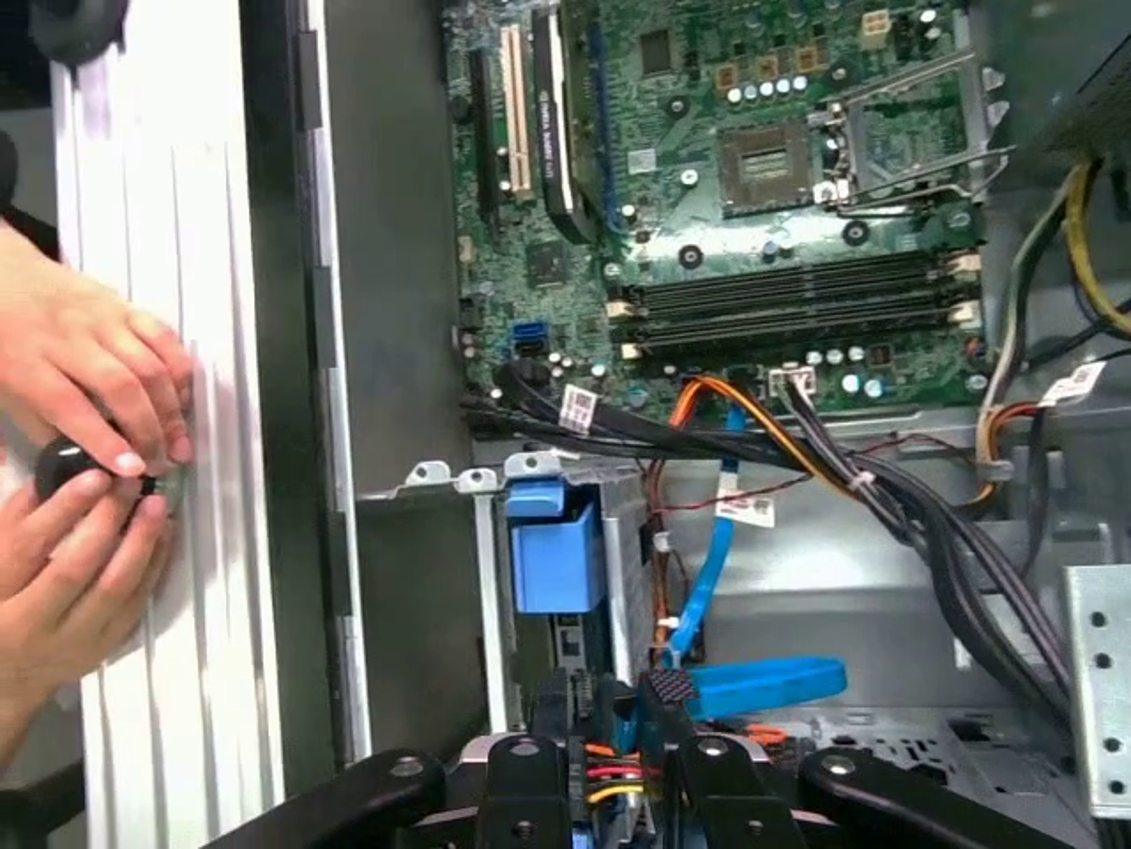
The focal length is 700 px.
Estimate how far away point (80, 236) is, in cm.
46.1
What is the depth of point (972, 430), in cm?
30.8
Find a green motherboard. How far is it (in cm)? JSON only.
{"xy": [693, 195], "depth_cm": 33.8}
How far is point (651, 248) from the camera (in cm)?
34.3
